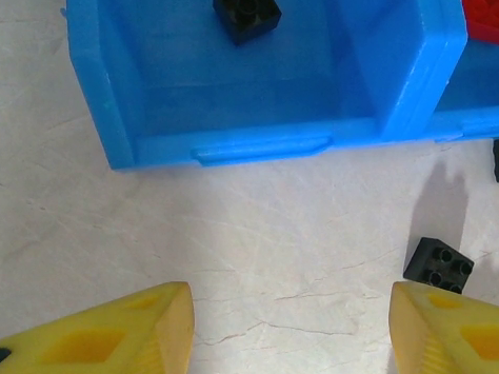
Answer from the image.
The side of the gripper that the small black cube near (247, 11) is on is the left.
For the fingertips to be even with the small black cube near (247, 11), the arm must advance 19.9 cm.
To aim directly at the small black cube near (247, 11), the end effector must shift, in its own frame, up.
